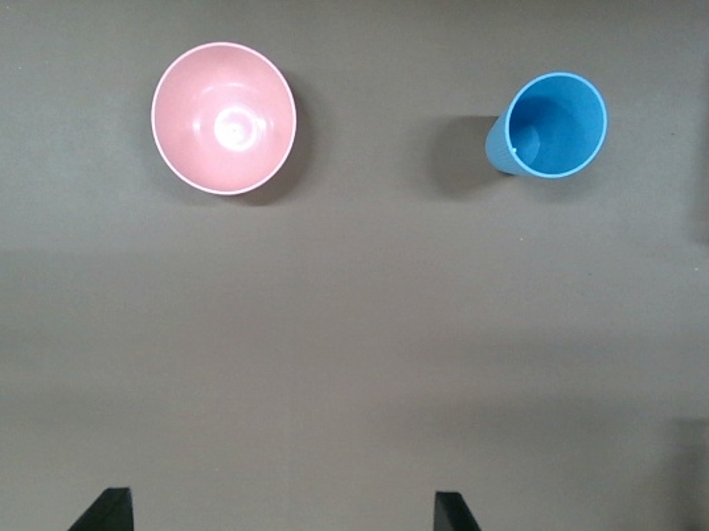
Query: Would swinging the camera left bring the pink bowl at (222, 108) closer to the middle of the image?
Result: yes
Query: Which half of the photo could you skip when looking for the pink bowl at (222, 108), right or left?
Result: right
